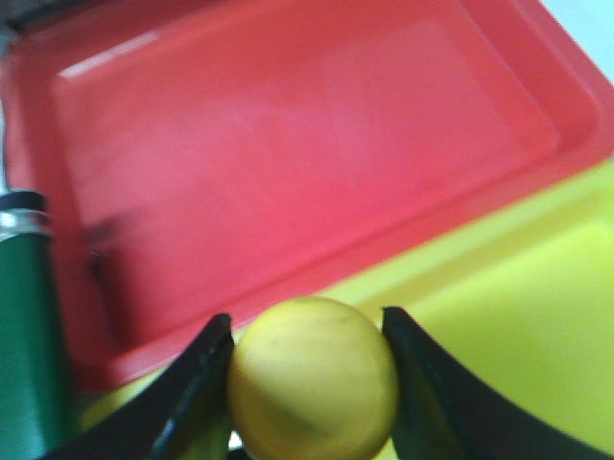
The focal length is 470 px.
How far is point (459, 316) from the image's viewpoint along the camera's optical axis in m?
0.25

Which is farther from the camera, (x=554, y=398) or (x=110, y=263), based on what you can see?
(x=110, y=263)

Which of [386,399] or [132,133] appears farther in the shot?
[132,133]

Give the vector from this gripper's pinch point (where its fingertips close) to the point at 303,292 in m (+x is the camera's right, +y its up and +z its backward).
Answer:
(-0.003, -0.006, -0.127)

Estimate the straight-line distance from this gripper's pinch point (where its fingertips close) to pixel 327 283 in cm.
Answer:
12.7

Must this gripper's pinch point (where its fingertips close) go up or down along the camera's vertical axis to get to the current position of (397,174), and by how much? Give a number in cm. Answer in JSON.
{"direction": "up", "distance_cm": 5.9}

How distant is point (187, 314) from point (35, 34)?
0.22 metres

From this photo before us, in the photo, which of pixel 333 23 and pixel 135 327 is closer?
pixel 135 327

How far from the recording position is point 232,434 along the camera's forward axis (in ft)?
0.33

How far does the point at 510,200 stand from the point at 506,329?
67 mm

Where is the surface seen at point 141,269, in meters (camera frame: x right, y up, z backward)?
(-0.099, -0.031, -0.288)

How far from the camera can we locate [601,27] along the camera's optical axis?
0.30 meters

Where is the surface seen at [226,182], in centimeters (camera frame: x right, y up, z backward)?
(-5.0, 2.3, -30.3)

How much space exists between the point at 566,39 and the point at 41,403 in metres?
0.32

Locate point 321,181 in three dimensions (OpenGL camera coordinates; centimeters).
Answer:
(1.1, 2.3, -29.4)

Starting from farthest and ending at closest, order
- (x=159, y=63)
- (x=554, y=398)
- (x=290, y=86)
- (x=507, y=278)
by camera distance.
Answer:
(x=159, y=63), (x=290, y=86), (x=507, y=278), (x=554, y=398)

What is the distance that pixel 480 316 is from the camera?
0.25m

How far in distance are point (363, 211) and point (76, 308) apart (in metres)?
0.17

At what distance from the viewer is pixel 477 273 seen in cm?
25.7

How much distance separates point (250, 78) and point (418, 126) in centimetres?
12.1

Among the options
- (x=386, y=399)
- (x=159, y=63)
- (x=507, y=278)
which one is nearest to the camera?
(x=386, y=399)

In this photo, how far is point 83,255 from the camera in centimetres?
28.7

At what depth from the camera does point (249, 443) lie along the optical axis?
0.301ft

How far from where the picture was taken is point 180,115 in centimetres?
32.7

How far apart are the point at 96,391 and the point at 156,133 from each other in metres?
0.17

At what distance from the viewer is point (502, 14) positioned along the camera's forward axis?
29.6cm

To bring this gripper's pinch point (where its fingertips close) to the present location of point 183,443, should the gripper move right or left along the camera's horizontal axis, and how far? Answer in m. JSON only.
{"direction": "left", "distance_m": 0.020}
